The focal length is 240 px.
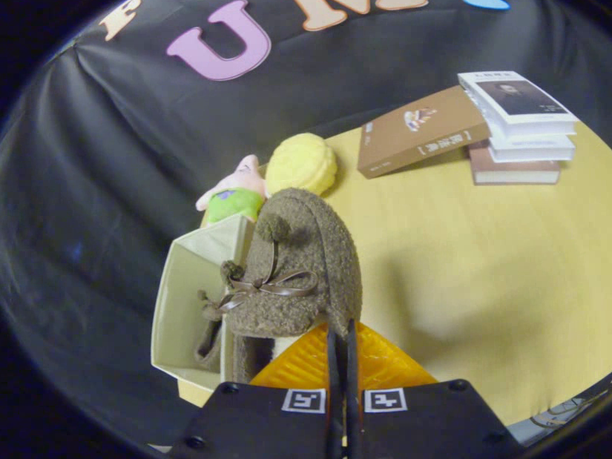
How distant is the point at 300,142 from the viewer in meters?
0.493

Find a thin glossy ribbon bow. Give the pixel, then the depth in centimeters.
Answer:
[269,286], 14.6 centimeters

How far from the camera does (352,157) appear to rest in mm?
529

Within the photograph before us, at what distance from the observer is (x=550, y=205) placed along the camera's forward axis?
24.5 cm

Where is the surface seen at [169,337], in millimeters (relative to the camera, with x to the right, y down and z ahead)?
(-246, 207, 334)

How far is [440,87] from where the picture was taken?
1.744ft

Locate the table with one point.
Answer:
(495, 251)

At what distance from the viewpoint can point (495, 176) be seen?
305mm

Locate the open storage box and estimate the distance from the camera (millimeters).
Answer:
(184, 303), 391 millimeters

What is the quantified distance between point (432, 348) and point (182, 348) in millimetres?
407

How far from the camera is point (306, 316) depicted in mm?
128

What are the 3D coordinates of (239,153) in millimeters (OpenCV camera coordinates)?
(-251, -317, 835)

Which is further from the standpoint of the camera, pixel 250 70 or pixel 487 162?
pixel 250 70

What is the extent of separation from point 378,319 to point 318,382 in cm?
27.9

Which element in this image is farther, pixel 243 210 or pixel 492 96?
pixel 243 210

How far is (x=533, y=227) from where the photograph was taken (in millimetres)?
253

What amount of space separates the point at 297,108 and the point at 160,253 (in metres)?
0.772

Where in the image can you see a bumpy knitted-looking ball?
[301, 164]

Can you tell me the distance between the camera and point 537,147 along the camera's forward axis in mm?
235

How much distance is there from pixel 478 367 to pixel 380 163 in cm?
43.1

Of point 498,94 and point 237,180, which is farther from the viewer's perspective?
point 237,180

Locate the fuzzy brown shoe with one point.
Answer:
(299,266)

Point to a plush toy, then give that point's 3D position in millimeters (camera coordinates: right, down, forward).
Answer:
(236, 193), at (-161, -92, 535)
